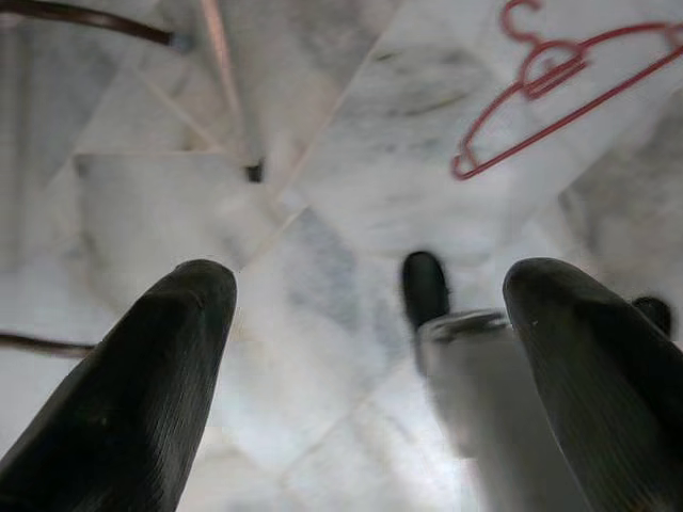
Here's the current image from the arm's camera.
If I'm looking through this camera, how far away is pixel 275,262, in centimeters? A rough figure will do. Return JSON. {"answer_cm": 66}
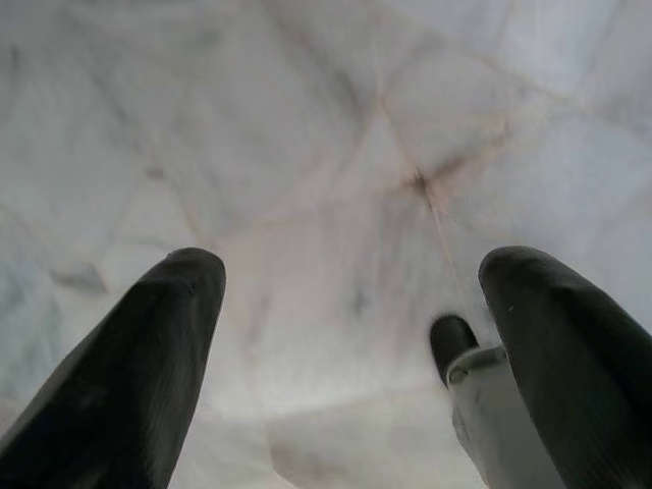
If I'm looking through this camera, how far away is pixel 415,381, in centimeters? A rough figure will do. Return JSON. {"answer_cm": 65}
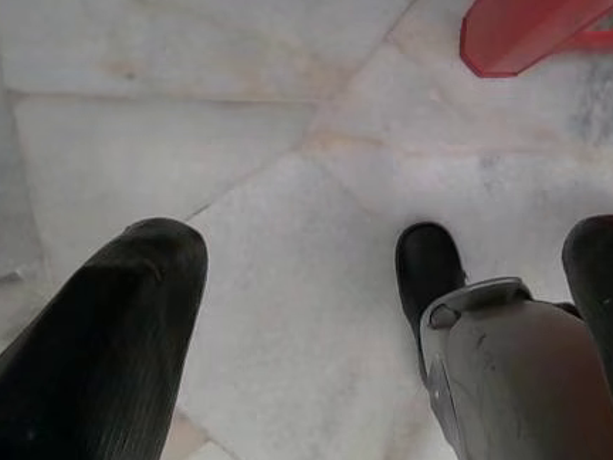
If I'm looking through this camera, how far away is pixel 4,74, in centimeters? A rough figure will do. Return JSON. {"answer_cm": 67}
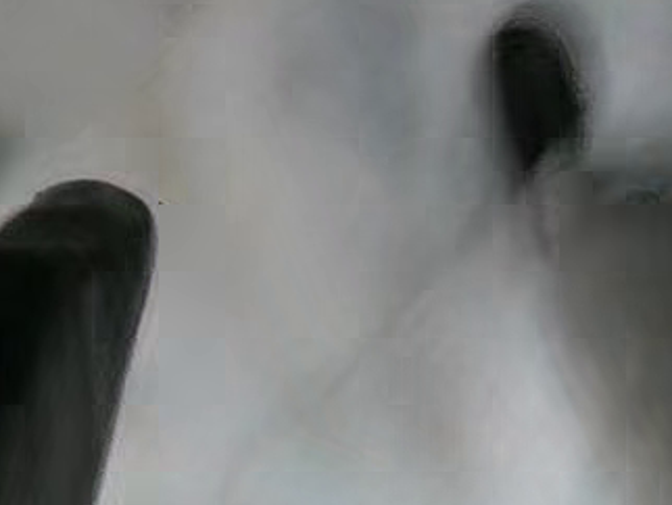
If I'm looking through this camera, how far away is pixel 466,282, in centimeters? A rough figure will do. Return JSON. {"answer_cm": 63}
